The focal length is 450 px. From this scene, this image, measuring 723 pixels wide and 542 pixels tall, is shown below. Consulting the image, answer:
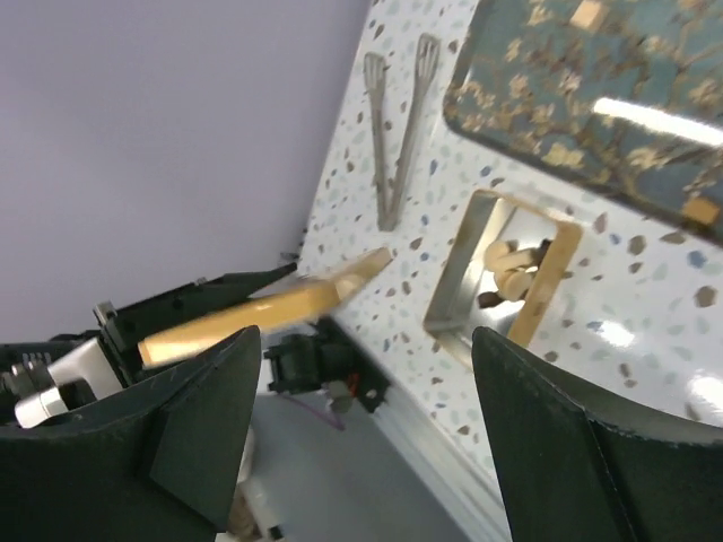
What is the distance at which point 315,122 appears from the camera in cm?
81.7

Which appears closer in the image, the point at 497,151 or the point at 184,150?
the point at 497,151

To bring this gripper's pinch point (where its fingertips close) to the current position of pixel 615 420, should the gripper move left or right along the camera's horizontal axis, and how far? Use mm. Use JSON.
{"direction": "right", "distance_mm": 39}

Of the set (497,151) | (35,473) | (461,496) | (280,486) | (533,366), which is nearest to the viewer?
(35,473)

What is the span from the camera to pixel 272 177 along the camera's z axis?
826 millimetres

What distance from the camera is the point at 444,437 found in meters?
0.600

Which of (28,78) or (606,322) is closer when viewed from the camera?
(606,322)

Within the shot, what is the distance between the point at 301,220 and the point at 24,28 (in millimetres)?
492

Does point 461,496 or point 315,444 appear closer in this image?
point 461,496

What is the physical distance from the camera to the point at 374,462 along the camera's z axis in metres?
0.706

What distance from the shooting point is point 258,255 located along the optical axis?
0.895 m

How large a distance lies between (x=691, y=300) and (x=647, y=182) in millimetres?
113

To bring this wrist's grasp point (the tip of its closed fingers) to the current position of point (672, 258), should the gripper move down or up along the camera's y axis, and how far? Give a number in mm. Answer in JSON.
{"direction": "up", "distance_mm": 36}

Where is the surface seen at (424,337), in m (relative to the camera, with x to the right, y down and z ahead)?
(0.076, 0.084, 0.629)

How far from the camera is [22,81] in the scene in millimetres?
554

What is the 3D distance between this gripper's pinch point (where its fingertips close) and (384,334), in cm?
55.0

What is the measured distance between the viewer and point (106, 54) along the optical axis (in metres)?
0.589

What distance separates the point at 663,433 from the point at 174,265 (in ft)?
2.774

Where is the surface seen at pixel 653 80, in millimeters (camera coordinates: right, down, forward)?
(257, -179, 398)

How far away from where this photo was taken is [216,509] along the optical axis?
0.101 metres

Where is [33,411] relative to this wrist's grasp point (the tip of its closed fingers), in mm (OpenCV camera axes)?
(-174, 52, 79)

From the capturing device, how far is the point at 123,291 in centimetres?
77.2

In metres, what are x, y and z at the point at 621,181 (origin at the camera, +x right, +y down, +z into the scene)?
(0.241, -0.093, 0.423)

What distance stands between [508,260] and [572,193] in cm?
9.5

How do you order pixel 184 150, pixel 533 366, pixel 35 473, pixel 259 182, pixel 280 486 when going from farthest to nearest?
pixel 280 486 → pixel 259 182 → pixel 184 150 → pixel 533 366 → pixel 35 473

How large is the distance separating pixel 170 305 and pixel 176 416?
234mm

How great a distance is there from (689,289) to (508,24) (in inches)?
13.91
